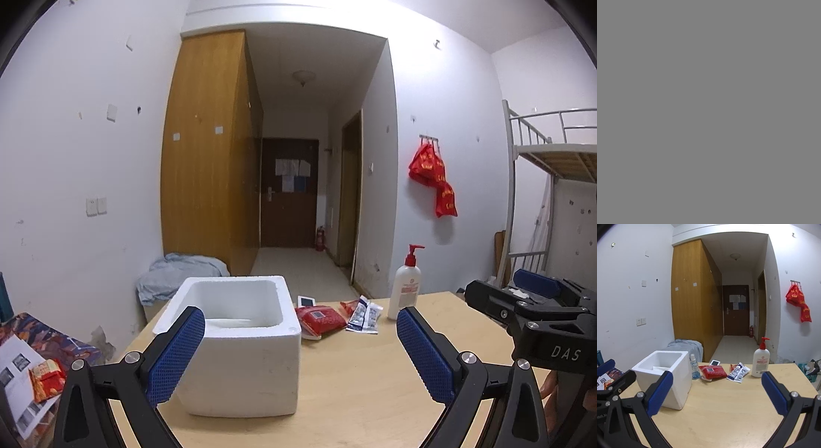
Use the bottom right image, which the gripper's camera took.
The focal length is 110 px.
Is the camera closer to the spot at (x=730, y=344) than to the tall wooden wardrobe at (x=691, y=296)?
No.
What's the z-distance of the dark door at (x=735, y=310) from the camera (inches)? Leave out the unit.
156.4
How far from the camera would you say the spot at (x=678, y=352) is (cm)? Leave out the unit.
42.3
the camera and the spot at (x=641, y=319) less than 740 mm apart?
No.
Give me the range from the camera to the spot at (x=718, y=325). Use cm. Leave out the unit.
316.1
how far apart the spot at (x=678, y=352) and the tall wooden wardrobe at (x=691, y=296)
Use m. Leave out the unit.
1.494
